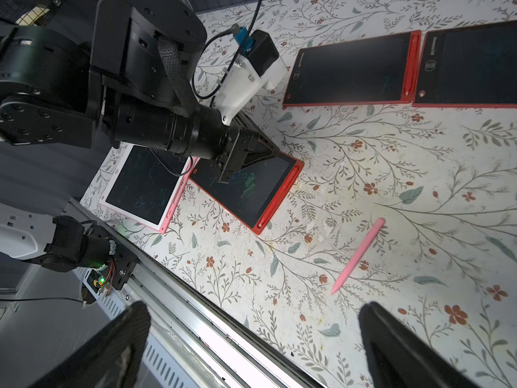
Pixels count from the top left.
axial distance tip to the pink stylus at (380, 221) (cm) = 19.1
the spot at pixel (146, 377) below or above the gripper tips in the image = below
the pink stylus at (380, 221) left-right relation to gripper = right
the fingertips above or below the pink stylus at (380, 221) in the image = below
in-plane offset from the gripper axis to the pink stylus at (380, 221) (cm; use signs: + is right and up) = [16.9, -8.3]
